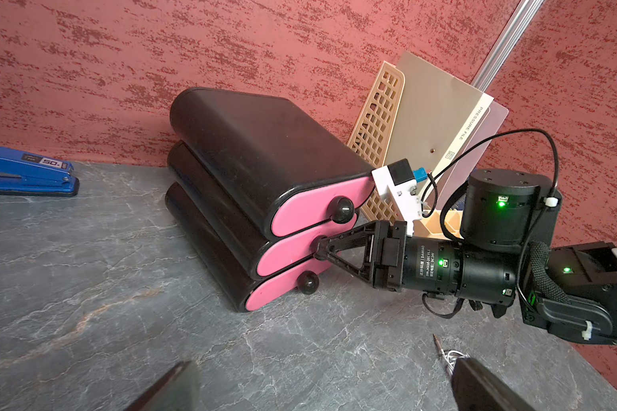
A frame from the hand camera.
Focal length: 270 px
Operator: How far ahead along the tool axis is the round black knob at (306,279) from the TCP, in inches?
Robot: Close to 8.9 in.
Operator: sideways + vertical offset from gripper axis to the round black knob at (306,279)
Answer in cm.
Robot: The gripper should go 2.6 cm left and 14.2 cm down.
